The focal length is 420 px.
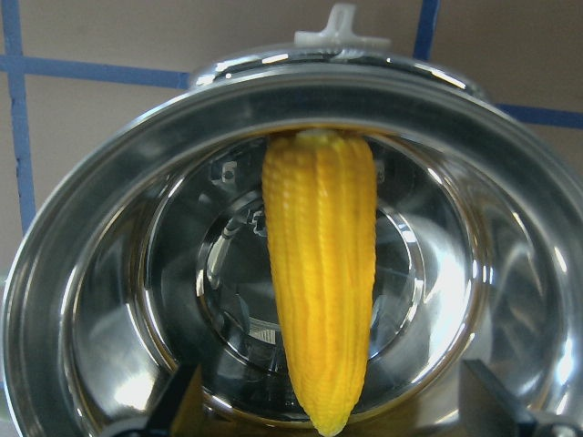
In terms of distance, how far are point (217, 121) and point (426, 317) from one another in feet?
0.60

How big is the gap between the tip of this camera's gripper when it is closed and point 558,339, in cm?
10.0

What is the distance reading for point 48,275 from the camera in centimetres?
14.7

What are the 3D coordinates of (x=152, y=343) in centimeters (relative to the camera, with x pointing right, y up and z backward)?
(-7.8, -6.9, -23.1)

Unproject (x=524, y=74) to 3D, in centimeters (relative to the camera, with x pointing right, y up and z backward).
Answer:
(13.8, 8.7, -25.3)

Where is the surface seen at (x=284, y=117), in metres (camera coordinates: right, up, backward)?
(-0.003, 0.032, -0.134)

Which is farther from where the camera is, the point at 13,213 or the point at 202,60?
the point at 13,213

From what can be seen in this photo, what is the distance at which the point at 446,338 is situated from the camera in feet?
0.81

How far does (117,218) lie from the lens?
155mm

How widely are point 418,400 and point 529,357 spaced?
0.08m

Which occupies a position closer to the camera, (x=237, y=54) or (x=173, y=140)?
(x=173, y=140)

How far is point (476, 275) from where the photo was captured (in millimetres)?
227

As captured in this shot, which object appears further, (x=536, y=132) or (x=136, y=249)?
(x=536, y=132)

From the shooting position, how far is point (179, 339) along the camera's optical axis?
245 mm

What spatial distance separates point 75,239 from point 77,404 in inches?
2.90

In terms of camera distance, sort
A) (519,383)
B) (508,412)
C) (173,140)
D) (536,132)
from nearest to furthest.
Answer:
1. (508,412)
2. (173,140)
3. (519,383)
4. (536,132)

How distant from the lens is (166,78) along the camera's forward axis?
0.25 metres

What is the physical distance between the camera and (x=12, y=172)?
26.8cm

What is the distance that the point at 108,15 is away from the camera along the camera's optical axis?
24.1cm

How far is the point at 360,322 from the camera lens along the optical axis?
0.657 feet

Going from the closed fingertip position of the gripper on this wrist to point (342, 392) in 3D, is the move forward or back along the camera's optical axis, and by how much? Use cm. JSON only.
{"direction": "forward", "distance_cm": 5.1}

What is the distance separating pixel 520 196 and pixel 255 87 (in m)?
0.10

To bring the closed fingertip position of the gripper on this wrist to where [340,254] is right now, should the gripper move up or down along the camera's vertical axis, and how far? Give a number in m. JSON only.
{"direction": "up", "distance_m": 0.043}

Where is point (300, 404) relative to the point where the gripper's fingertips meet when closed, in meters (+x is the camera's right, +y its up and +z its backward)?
(-0.009, -0.044, -0.069)

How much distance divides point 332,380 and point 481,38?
210 millimetres

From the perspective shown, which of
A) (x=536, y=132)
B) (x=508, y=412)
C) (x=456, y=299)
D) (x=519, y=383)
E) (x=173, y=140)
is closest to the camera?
(x=508, y=412)
